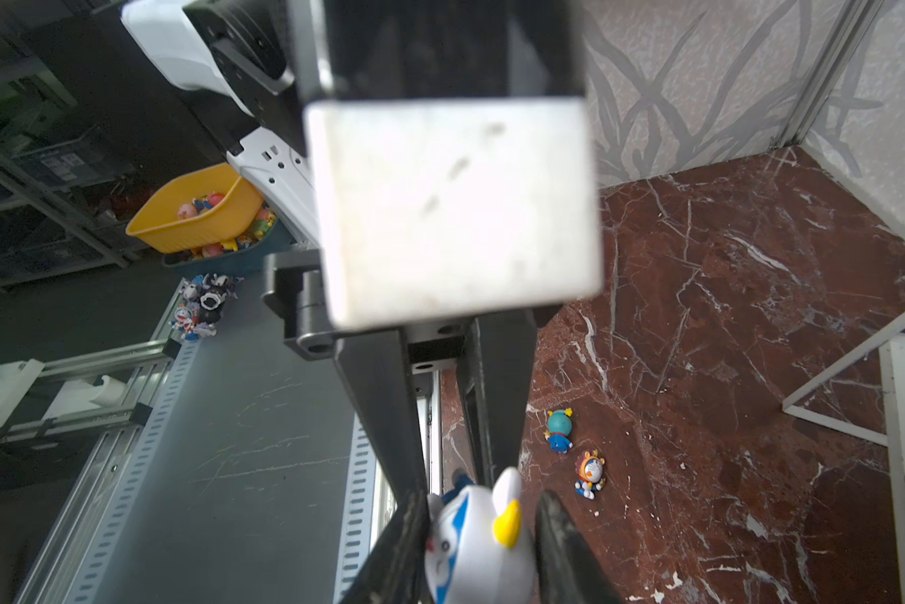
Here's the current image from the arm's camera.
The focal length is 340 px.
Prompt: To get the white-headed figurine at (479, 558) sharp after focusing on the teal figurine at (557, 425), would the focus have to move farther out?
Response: no

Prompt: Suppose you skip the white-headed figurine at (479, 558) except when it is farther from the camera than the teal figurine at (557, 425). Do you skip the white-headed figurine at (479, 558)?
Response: yes

